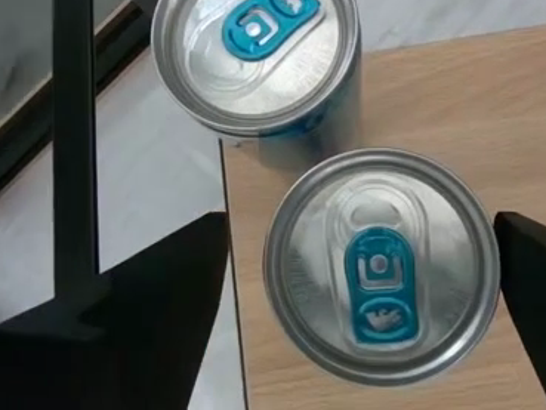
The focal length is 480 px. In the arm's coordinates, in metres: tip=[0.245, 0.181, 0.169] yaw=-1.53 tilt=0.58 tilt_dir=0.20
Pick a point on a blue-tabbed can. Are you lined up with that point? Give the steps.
Blue-tabbed can: pixel (378, 265)
Spot straight below the gripper: (356, 231)
Offset right in the image ≈ 0.005 m
Offset up in the image ≈ -0.008 m
Image right, in the arm's axes = (cos(yaw), sin(yaw)) = (cos(-1.53), sin(-1.53)) = (0.041, -0.999)
Image up, in the arm's axes = (-sin(yaw), cos(yaw)) = (0.999, 0.041)
Move = offset right × image right + offset up × image up = 0.005 × (0.041, -0.999) + (-0.008) × (0.999, 0.041) = (-0.008, -0.005) m
New position = tip + move = (0.245, 0.181) + (-0.008, -0.005) = (0.237, 0.176) m
Distance to move = √((-0.008)² + (-0.005)²) = 0.009 m
Lined up (within 0.02 m)? 0.009 < 0.02, so yes
